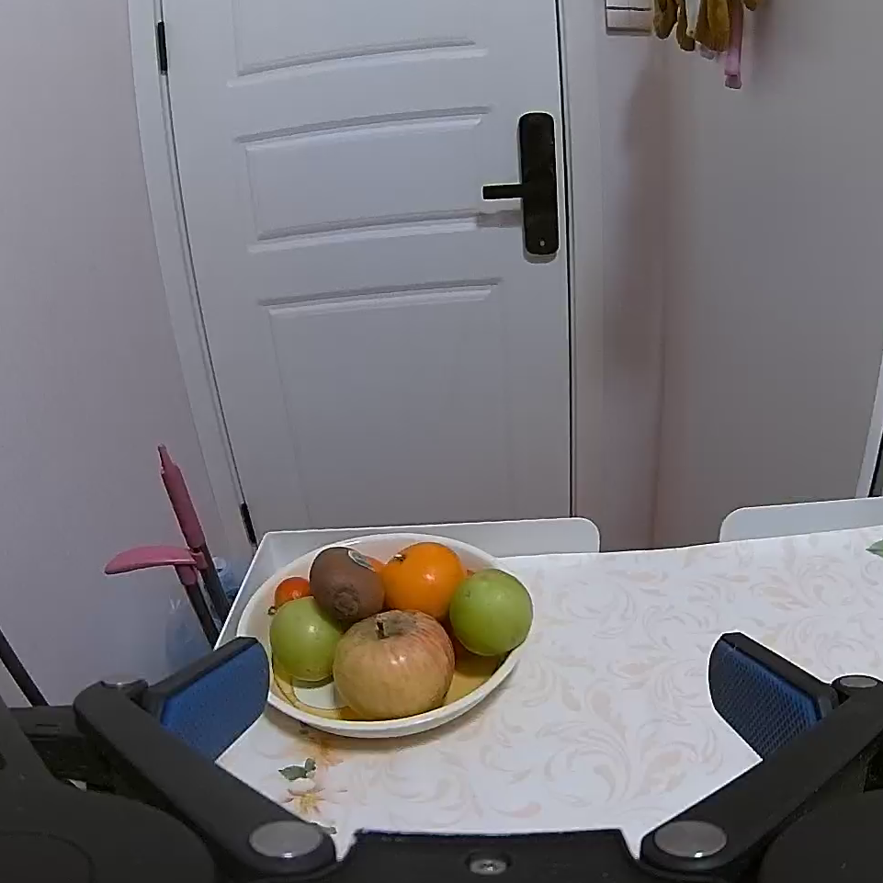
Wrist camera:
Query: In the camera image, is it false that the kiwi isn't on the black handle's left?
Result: yes
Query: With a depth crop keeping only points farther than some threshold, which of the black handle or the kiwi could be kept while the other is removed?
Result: the black handle
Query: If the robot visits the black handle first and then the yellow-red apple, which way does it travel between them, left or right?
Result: left
